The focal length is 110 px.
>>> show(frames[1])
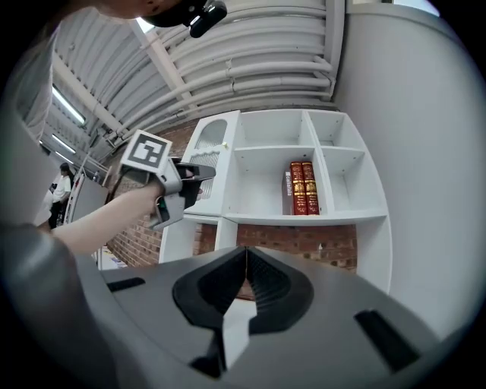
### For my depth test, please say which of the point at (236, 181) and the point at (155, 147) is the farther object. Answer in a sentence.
Between the point at (236, 181) and the point at (155, 147), the more distant from the lens is the point at (236, 181).

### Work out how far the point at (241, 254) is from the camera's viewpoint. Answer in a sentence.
Measured from the camera, the point at (241, 254) is 98mm away.

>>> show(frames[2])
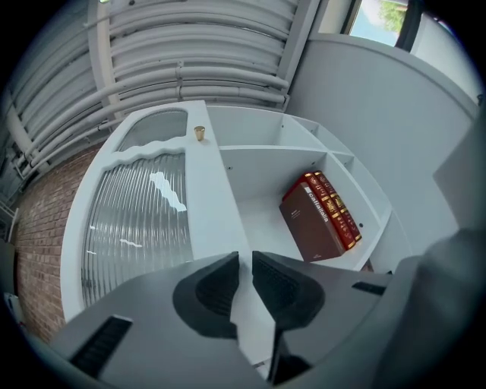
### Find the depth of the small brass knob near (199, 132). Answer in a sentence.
The camera sees the small brass knob near (199, 132) at a depth of 186mm.

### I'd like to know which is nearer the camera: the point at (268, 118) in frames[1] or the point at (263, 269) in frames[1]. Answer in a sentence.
Out of the point at (268, 118) in frames[1] and the point at (263, 269) in frames[1], closest to the camera is the point at (263, 269) in frames[1].

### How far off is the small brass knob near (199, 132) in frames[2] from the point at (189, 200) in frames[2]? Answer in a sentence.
A string stretched from the point at (189, 200) in frames[2] to the small brass knob near (199, 132) in frames[2] would measure 128mm.

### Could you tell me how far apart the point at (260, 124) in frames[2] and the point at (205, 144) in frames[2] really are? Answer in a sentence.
Taking depth into account, the point at (260, 124) in frames[2] and the point at (205, 144) in frames[2] are 430mm apart.

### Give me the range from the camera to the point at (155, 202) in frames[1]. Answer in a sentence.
The point at (155, 202) in frames[1] lies at roughly 166mm from the camera.

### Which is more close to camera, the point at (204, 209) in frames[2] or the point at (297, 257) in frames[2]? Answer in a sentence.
Of the point at (204, 209) in frames[2] and the point at (297, 257) in frames[2], nearest the camera position is the point at (204, 209) in frames[2].

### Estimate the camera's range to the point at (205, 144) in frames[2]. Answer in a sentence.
The point at (205, 144) in frames[2] sits 197mm from the camera.

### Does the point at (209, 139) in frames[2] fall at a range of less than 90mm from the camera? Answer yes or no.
No

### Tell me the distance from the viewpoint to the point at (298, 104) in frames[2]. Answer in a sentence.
Judging by eye, the point at (298, 104) in frames[2] is 955mm from the camera.

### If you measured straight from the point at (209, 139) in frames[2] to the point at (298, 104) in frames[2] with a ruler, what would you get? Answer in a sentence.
The straight-line distance between the point at (209, 139) in frames[2] and the point at (298, 104) in frames[2] is 1316mm.

